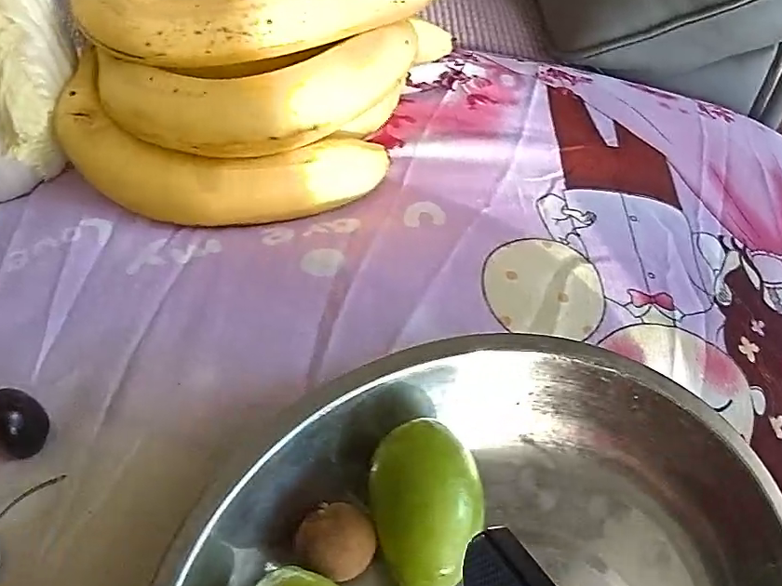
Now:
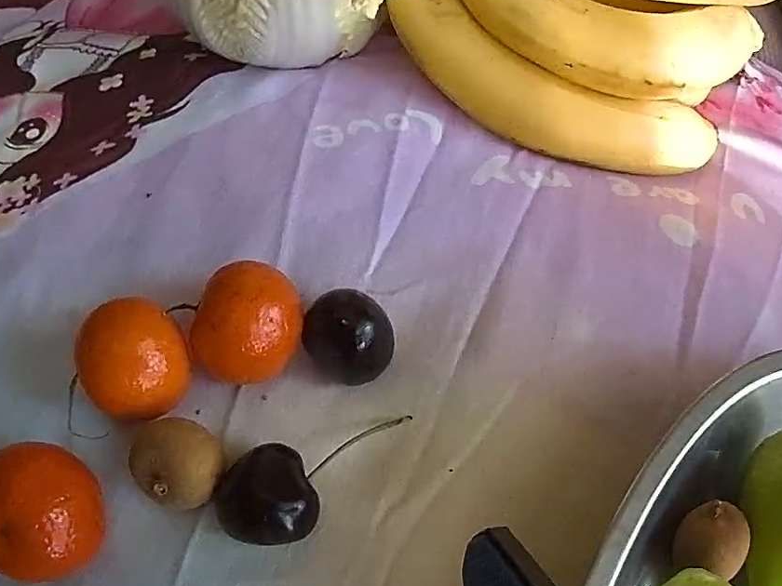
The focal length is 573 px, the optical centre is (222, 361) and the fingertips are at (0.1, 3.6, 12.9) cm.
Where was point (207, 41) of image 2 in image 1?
out of view
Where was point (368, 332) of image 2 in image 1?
[16, 420]
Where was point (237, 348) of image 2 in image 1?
out of view
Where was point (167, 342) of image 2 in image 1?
out of view
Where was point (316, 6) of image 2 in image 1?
out of view
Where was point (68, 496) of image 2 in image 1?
out of view
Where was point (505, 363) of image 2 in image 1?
[136, 421]
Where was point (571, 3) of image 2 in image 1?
[190, 90]
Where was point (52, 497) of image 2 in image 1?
out of view
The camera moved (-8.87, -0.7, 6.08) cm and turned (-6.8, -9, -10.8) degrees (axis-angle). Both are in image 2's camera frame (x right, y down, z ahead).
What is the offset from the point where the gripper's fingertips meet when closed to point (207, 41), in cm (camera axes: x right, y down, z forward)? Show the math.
In image 1: out of view, so can't triangulate
Depth: about 24.0 cm
Right of the camera: about -0.7 cm
Down from the camera: about -15.1 cm
Offset = (right, down, depth) - fingertips = (-0.7, -15.1, 24.0) - (0.1, 3.6, 12.9) = (-0.8, -18.7, 11.1) cm
Would closing now pinch that exact spot? no
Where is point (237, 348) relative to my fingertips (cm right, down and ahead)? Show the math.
In image 1: out of view, so can't triangulate
Depth: about 15.9 cm
Right of the camera = (x - centre x) * depth / focal length = (237 - 222) * 15.9 / 573 = 0.4 cm
Down from the camera = (y - centre y) * depth / focal length = (348 - 361) * 15.9 / 573 = -0.4 cm
Offset = (right, down, depth) - fingertips = (0.4, -0.4, 15.9) - (0.1, 3.6, 12.9) = (0.3, -4.0, 3.0) cm
Would closing now pinch that exact spot? no
